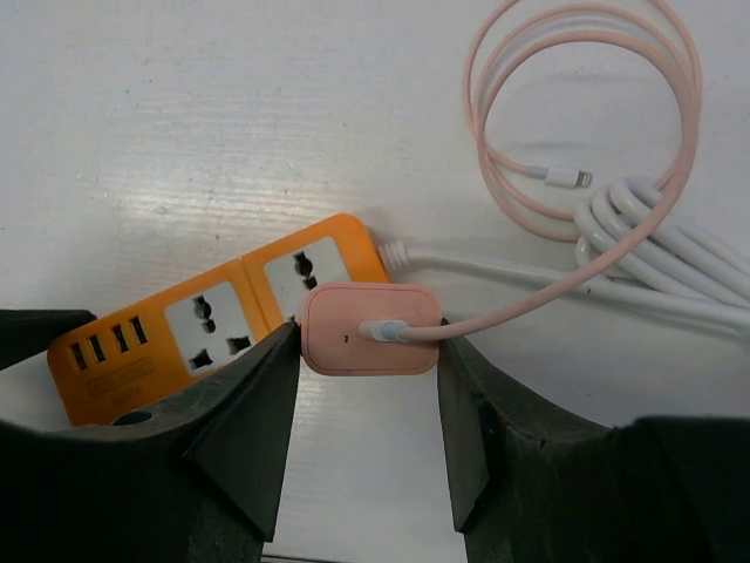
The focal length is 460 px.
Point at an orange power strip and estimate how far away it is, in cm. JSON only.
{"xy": [125, 360], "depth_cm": 20.6}
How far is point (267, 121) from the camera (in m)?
0.234
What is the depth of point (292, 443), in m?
0.231
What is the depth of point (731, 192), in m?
0.217
